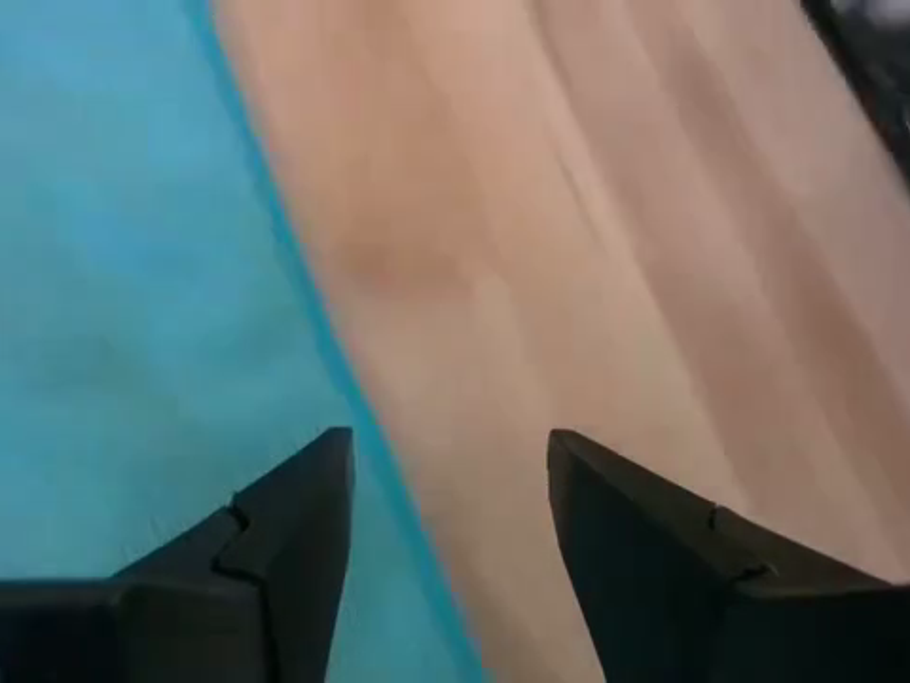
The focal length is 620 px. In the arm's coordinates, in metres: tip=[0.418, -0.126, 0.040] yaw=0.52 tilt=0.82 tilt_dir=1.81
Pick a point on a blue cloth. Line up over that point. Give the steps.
Blue cloth: at (63, 363)
Where the gripper would land: (407, 486)
Error right in the image: about -0.072 m
Error up in the image: about 0.019 m
Image right, in the arm's axes = (cos(yaw), sin(yaw)) = (cos(0.52), sin(0.52)) = (0.868, 0.497)
Image up, in the arm's axes = (-sin(yaw), cos(yaw)) = (-0.497, 0.868)
Move = error right * image right + error up * image up = -0.072 * (0.868, 0.497) + 0.019 * (-0.497, 0.868) = (-0.072, -0.019) m
Goal = tip + move = (0.418, -0.126) + (-0.072, -0.019) = (0.346, -0.145) m
Length of the move = sqrt((-0.072)^2 + (-0.019)^2) = 0.074 m
Lined up before moving (within 0.02 m)? 0.074 >= 0.02, so no
